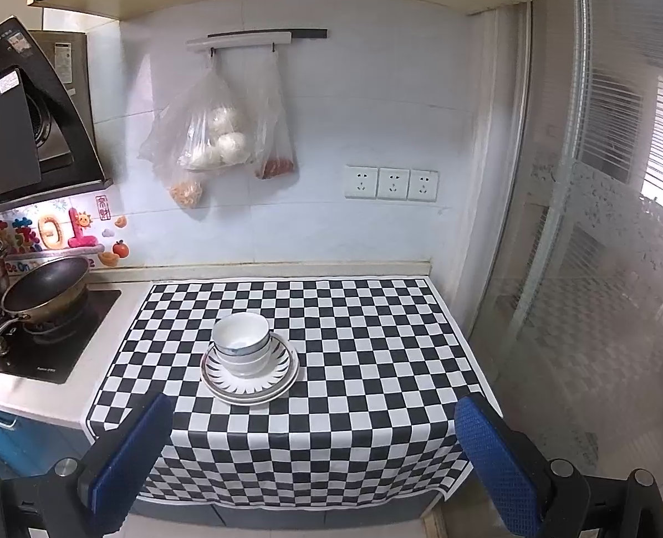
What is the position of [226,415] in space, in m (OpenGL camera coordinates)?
(-0.189, -0.263, -0.559)

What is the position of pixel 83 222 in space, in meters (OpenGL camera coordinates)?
(-0.738, 0.156, -0.830)

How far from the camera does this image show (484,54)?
0.624m

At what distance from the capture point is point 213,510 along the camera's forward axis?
0.745 metres

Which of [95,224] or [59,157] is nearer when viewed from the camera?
[59,157]

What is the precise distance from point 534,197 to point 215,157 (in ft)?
2.260

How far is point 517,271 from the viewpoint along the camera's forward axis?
716mm

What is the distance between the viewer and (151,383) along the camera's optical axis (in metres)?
0.606

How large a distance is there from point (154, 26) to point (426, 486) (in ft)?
4.202

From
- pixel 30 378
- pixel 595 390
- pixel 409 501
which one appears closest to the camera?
pixel 595 390

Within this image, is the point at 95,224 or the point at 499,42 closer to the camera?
the point at 499,42

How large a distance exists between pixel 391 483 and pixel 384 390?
0.226 m

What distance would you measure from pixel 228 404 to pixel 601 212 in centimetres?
75.6

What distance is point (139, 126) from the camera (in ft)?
2.366

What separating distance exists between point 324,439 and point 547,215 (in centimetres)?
61.4

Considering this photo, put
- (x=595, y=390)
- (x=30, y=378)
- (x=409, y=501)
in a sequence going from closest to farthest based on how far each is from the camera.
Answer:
(x=595, y=390) → (x=30, y=378) → (x=409, y=501)

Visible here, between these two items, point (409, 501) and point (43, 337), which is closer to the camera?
point (43, 337)

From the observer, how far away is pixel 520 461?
0.071 m

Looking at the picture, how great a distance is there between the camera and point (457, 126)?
2.603 ft

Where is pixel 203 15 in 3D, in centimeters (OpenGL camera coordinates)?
(-28.5, 60.2, -59.9)

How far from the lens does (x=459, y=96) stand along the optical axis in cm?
75.1

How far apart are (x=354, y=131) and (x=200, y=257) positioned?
547mm

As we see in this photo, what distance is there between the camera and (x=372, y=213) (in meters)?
0.913
